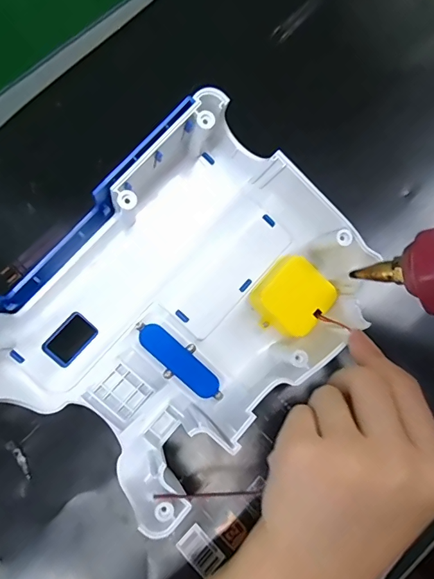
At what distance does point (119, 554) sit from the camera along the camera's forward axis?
0.755 ft

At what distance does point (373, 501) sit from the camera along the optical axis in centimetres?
14.8

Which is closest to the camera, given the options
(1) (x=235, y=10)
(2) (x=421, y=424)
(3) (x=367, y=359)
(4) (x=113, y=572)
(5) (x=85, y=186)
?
(2) (x=421, y=424)

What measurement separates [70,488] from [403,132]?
12.26 inches

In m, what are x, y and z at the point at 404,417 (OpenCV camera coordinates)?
(0.075, 0.051, 0.170)

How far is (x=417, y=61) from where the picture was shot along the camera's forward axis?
0.312 meters

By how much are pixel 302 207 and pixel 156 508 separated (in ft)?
0.586

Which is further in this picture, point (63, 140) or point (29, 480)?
point (63, 140)

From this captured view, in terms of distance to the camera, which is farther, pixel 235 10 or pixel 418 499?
pixel 235 10

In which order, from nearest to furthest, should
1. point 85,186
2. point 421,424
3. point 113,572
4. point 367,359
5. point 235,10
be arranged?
point 421,424, point 367,359, point 113,572, point 235,10, point 85,186

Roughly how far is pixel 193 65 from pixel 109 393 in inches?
10.65

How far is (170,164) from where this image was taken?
0.795 ft

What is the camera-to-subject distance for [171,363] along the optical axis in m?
0.232

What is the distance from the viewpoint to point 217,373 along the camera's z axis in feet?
0.794

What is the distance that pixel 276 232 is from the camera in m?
0.255

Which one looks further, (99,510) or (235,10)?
(235,10)

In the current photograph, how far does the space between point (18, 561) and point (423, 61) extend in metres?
0.412

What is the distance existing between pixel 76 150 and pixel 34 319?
0.205 meters

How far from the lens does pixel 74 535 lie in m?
0.233

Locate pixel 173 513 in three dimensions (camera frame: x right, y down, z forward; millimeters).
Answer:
(-21, 106, 203)

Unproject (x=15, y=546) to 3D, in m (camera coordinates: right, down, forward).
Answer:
(-0.110, 0.140, 0.232)

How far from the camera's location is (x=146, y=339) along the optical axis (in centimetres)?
22.9

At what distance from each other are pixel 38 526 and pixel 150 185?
0.199 m
